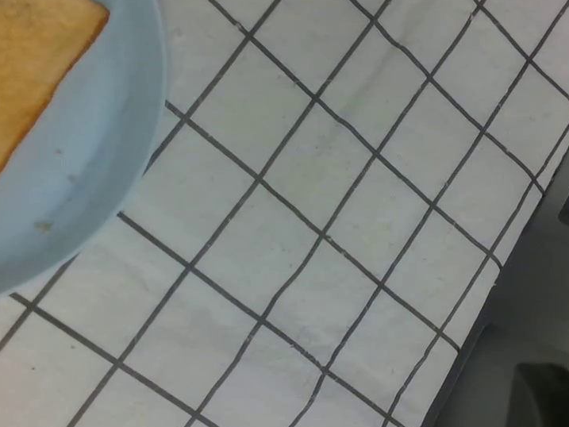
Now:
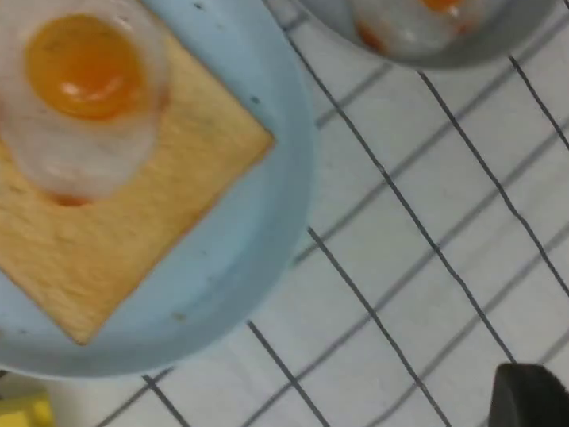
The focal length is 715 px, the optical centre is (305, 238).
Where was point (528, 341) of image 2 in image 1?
[429, 169]
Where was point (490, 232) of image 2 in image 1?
[370, 67]
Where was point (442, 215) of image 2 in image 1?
[315, 61]
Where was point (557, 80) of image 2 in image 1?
out of view
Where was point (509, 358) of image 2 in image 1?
[412, 193]
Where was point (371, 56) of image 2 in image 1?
out of view
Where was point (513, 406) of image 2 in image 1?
on the gripper
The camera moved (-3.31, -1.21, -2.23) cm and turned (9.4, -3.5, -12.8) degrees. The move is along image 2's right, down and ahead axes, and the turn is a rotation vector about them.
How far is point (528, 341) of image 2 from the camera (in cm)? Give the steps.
Same point in image 1: (429, 169)
Lens distortion: small
With the camera's turn undone = (429, 169) rotated by (-9.4, 3.5, 12.8) degrees = (474, 320)
Disparity in x = 474 - 528 = -54 px
Pixels from centre = 474 - 305 = 169 px
Depth = (focal length * move right - pixels from centre * move ahead) / disparity = (715 * (-3.31) - 169 * (-2.23)) / (-54) = (-2366.65 - (-376.87)) / (-54) = -1989.78 / (-54) = 36.8 cm
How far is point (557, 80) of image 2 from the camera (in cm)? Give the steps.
Same point in image 1: out of view, so can't triangulate
Estimated depth ~ 38.7 cm
